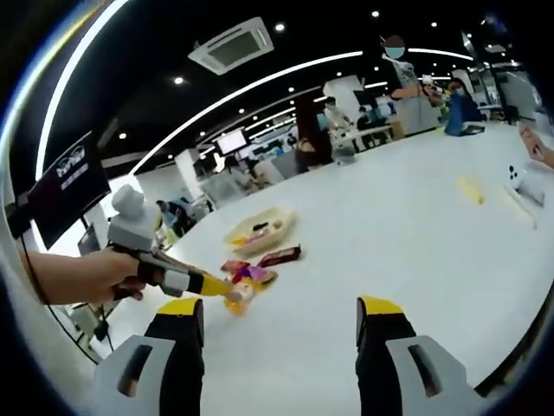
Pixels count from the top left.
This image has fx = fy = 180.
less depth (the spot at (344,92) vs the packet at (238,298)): The packet at (238,298).
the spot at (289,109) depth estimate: 4.9 meters.
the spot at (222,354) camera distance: 0.2 meters.
